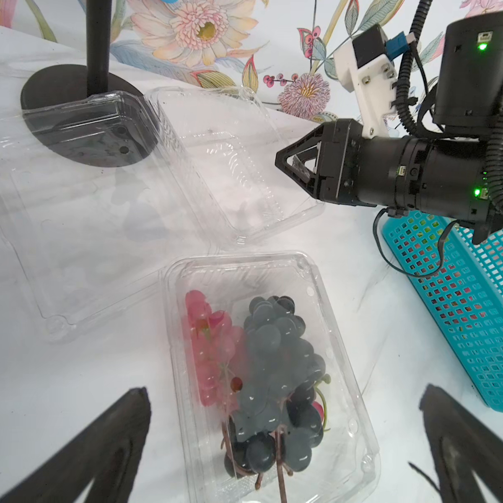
Prompt: Can you tell which is nearer the fingertips, the black round-based stand at [96, 135] or the container at [348, 468]?
Response: container

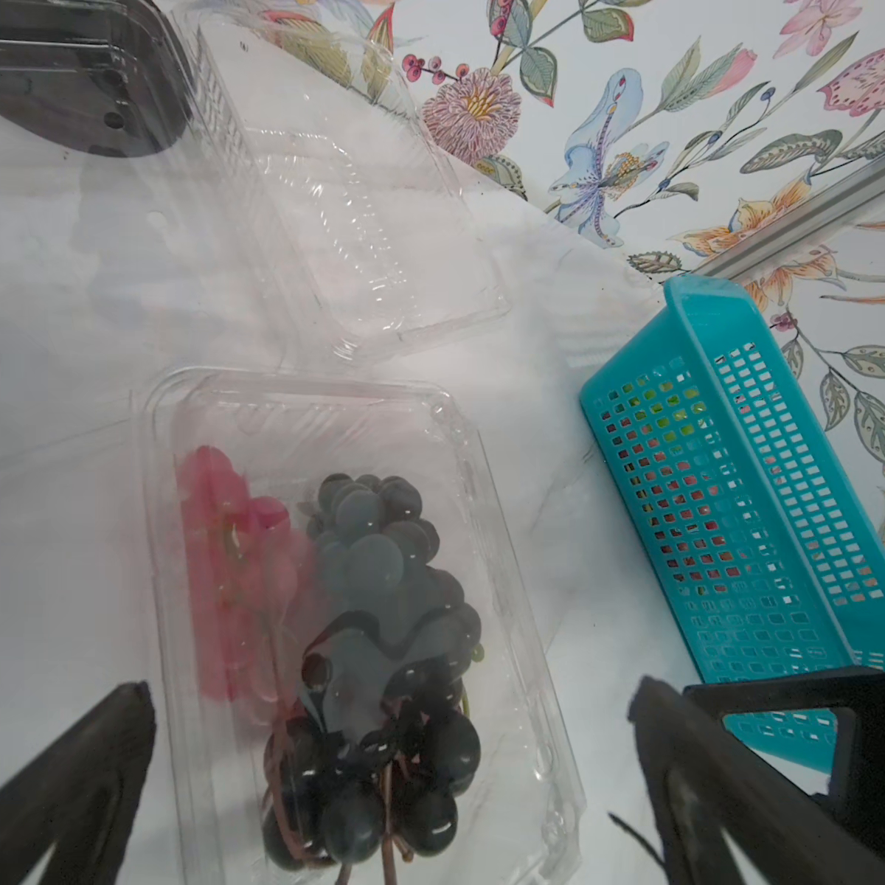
Prompt: Can you tell which is nearer the fingertips, the container at [271, 431] or the teal basket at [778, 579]?
Response: container

